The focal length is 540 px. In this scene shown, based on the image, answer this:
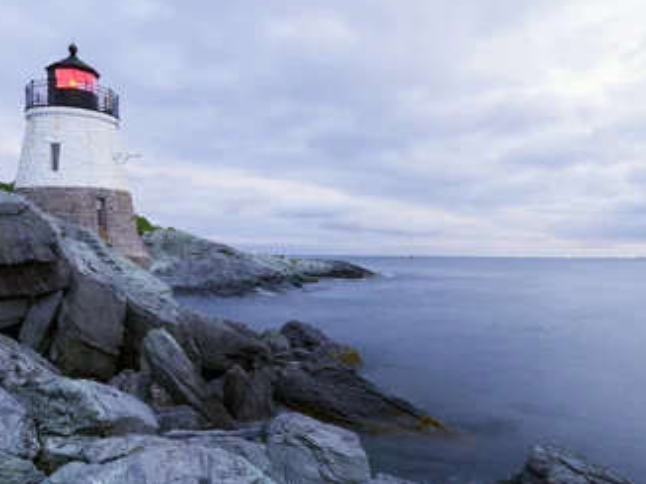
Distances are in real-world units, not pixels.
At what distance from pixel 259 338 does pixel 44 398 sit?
10141 millimetres

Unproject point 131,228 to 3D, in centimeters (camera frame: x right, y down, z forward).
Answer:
(-1030, -68, 2847)

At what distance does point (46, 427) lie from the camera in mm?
6074

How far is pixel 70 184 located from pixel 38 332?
1578 centimetres

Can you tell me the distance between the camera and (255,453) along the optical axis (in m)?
7.69

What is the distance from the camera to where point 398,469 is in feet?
39.3

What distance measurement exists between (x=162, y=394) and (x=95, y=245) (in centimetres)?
848

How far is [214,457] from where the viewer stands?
4.95 m

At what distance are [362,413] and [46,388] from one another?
29.6 feet

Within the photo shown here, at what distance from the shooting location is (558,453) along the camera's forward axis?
360 inches

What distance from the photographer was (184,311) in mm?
14493

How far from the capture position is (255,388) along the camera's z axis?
1268 centimetres

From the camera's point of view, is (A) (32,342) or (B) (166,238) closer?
(A) (32,342)

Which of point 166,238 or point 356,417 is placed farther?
point 166,238

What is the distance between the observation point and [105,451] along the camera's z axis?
5.09m

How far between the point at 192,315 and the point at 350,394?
4.80m

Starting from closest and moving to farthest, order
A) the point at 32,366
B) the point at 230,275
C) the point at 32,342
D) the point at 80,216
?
the point at 32,366
the point at 32,342
the point at 80,216
the point at 230,275

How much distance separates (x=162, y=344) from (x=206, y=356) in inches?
116

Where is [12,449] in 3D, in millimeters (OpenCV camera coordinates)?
(-2895, 1940, 4858)

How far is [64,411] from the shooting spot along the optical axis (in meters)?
6.33

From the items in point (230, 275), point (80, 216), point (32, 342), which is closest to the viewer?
point (32, 342)

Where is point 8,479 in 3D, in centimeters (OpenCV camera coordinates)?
(-269, 203, 445)

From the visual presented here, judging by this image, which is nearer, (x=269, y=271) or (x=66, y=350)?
(x=66, y=350)
